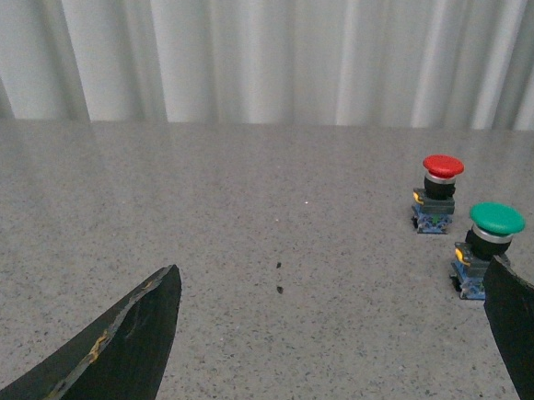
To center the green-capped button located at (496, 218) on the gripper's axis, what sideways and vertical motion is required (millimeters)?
right 144 millimeters and down 81 millimeters

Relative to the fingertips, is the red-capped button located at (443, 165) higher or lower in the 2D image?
higher

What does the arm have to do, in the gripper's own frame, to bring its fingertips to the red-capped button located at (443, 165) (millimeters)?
right 137 millimeters, down 82 millimeters and forward 243 millimeters

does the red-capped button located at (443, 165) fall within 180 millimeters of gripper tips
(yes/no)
no

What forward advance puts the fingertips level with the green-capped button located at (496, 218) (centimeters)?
approx. 15.1 centimeters

